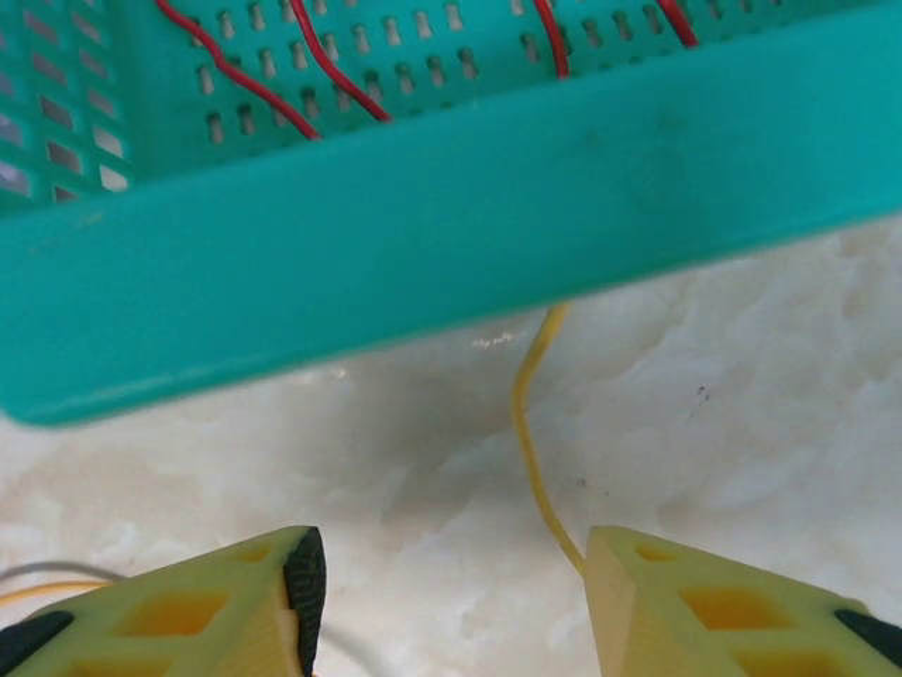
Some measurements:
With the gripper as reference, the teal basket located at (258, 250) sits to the left.
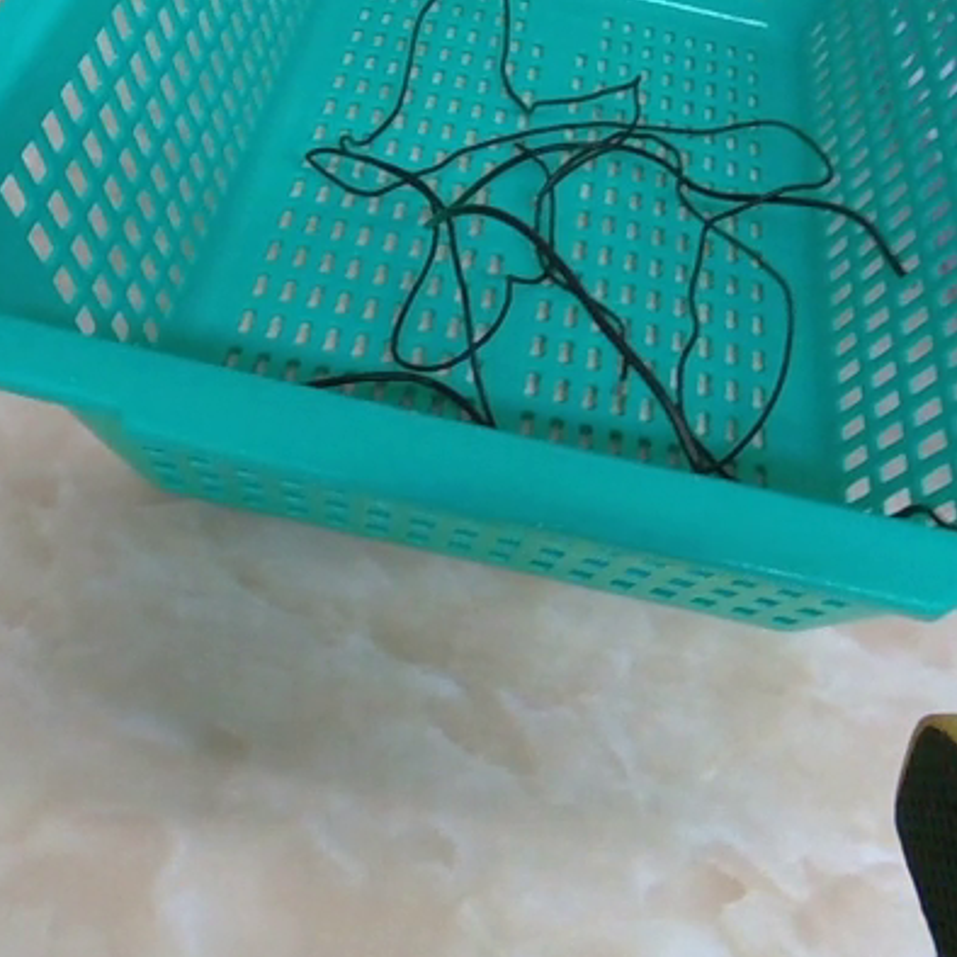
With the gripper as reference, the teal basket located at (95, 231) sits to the left.
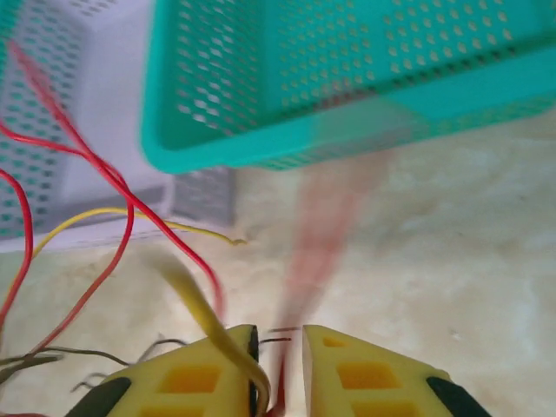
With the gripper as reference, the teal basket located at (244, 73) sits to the left.
